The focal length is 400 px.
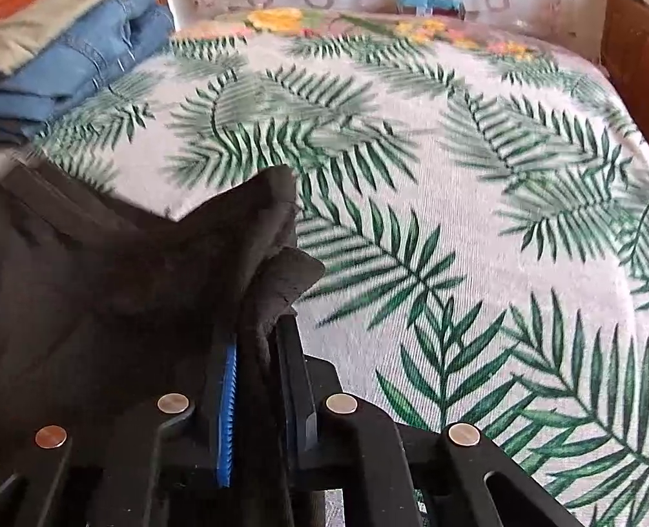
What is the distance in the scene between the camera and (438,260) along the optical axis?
0.614ft

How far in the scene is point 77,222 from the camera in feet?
0.587

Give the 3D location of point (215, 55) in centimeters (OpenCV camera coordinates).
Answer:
(-10.9, -22.0, 38.0)

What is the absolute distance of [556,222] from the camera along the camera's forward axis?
0.200 metres

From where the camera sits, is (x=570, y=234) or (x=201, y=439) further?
(x=570, y=234)

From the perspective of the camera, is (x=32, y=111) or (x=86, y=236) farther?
(x=32, y=111)

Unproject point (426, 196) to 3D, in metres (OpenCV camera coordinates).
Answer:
(0.056, -0.035, 0.216)

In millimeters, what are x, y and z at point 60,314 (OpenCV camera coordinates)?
(-116, 25, 154)

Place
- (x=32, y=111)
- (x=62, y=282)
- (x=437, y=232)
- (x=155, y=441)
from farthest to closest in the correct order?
(x=32, y=111) > (x=437, y=232) > (x=62, y=282) > (x=155, y=441)

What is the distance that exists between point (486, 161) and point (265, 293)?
0.581 feet

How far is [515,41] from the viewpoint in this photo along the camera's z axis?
3.700 ft

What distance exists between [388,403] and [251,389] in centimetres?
6.1

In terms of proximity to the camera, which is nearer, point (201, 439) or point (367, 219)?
point (201, 439)

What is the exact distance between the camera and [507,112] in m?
0.276

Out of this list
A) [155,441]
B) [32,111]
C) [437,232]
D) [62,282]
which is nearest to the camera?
[155,441]

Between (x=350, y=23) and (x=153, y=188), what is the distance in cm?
123.9

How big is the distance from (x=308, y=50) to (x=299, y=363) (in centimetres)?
35.3

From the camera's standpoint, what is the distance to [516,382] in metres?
0.146

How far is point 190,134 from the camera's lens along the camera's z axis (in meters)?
0.272

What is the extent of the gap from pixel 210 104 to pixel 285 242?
208mm

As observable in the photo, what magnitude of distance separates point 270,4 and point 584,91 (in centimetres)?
203.9

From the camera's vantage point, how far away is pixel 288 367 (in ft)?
0.317

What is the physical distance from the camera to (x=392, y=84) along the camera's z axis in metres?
0.306
